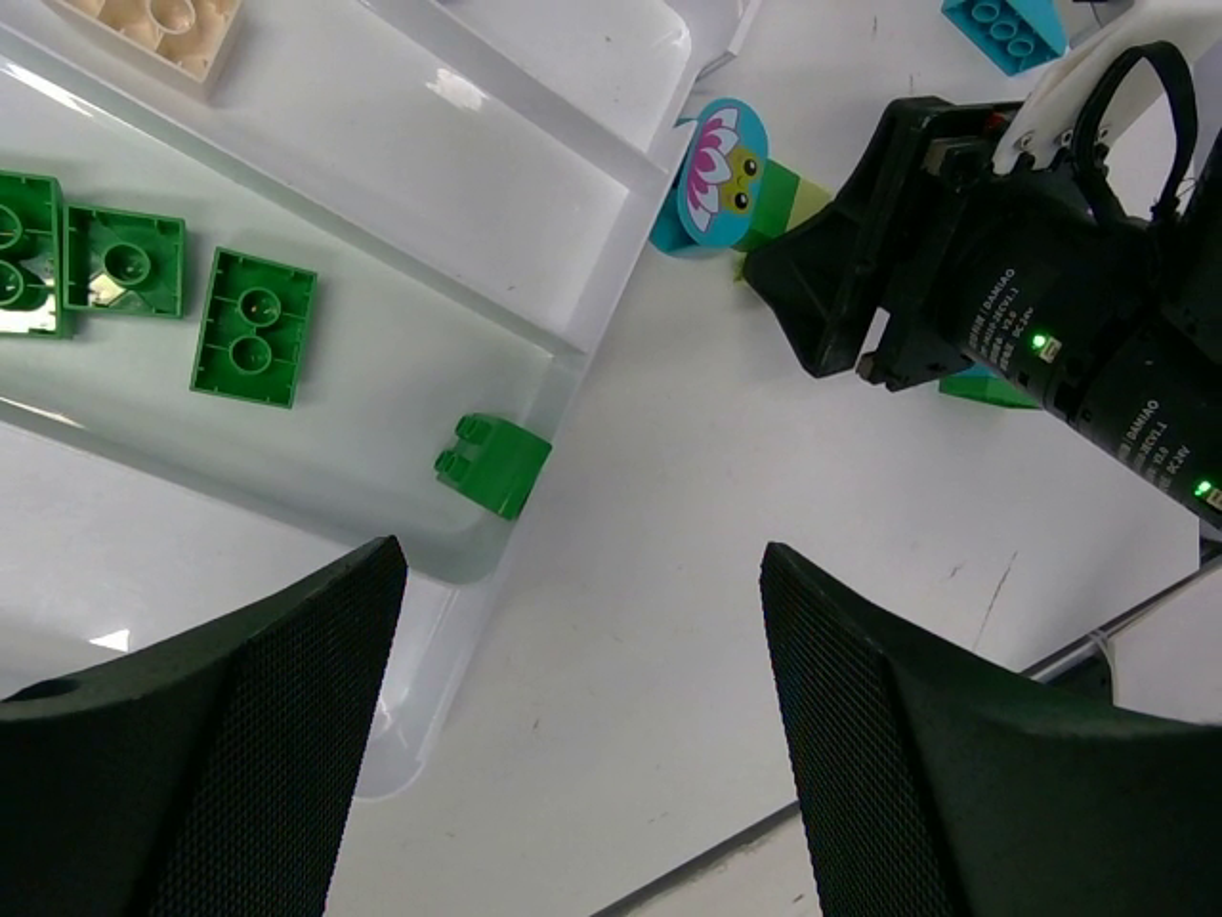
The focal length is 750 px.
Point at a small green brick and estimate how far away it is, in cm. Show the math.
Position in the image: (493, 463)
Edges: (472, 499), (511, 422)
Span in the image = sqrt((511 - 472)^2 + (499 - 422)^2) = 86 px
Physical span ≈ 3.1 cm
Distance = focal length * physical span / span in the image = 750 * 3.1 / 86 = 27.0 cm
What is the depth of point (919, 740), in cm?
7.7
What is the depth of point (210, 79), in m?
0.242
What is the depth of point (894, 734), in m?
0.084
